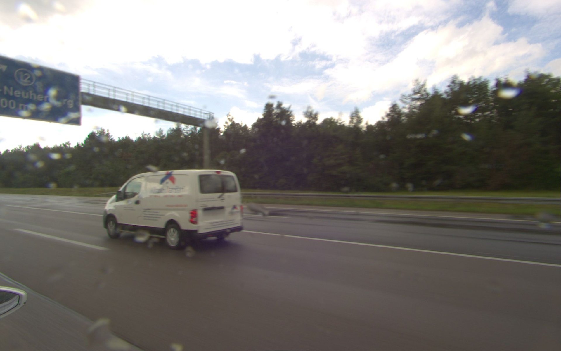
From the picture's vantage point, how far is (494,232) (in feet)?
28.7

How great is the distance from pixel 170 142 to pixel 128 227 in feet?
122

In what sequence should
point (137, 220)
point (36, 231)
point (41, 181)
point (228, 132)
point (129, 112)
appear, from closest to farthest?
point (137, 220) < point (36, 231) < point (129, 112) < point (228, 132) < point (41, 181)

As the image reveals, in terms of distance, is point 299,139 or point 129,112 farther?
point 299,139

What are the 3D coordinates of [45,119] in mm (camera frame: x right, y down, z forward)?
(-15772, -3927, 19196)

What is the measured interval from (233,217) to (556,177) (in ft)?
105

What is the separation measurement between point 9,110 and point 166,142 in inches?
1167

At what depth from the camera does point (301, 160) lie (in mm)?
30694

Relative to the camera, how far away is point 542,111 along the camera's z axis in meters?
30.4

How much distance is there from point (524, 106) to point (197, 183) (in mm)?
33276

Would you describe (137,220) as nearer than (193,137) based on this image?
Yes

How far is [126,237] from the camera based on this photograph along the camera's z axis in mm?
7875

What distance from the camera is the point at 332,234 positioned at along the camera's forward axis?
869 cm

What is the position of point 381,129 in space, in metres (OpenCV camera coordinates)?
(13.23, -6.43, 37.65)

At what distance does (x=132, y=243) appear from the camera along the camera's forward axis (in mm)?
7400

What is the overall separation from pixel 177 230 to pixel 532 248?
27.2 feet

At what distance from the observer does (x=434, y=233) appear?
8.69 m

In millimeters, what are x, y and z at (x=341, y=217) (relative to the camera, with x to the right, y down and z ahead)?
(2779, 1601, 13143)

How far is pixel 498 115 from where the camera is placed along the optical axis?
32365mm

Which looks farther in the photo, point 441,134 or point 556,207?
point 441,134

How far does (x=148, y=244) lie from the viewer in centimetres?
720

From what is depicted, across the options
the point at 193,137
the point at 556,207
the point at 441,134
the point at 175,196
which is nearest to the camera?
the point at 175,196

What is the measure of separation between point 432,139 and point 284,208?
19.4m
